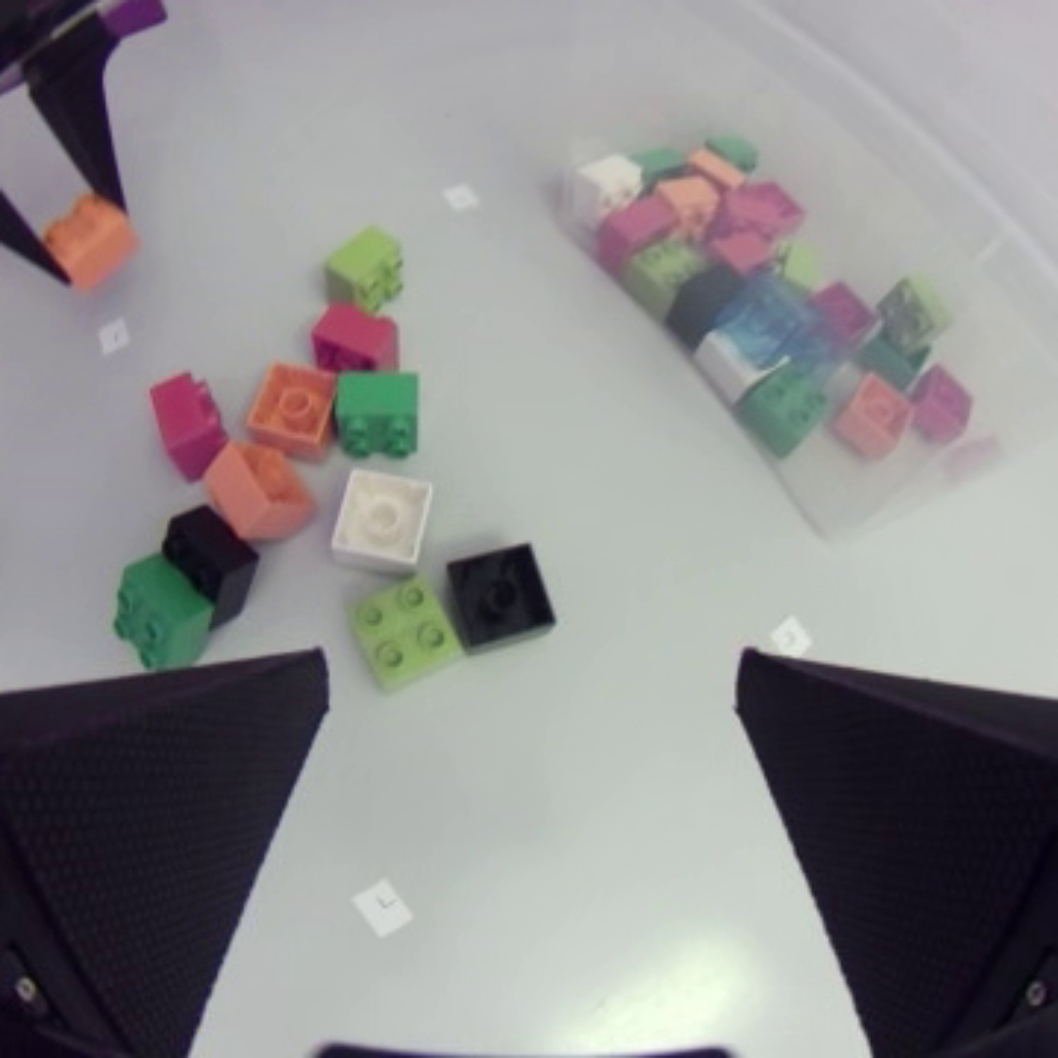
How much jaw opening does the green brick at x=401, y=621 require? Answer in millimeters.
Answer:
31
